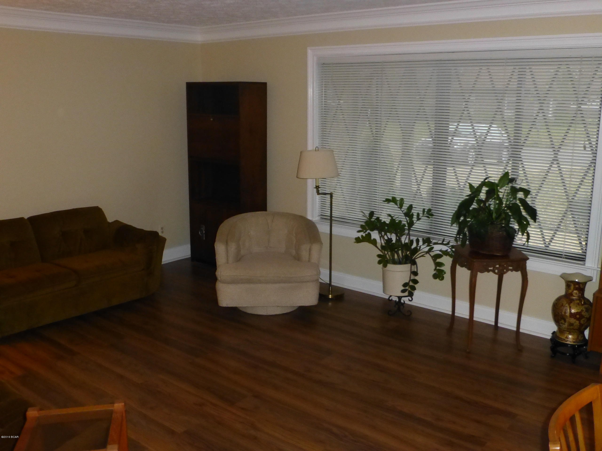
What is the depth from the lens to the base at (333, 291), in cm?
532.5
